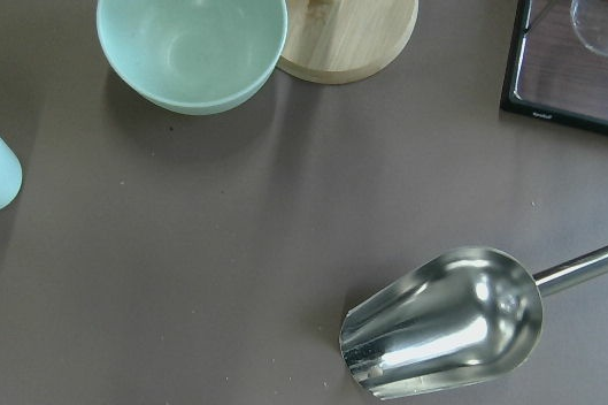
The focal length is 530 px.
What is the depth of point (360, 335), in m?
0.399
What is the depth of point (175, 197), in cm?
41.7
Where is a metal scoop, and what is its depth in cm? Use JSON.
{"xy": [455, 322], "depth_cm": 39.3}
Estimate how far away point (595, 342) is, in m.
0.427
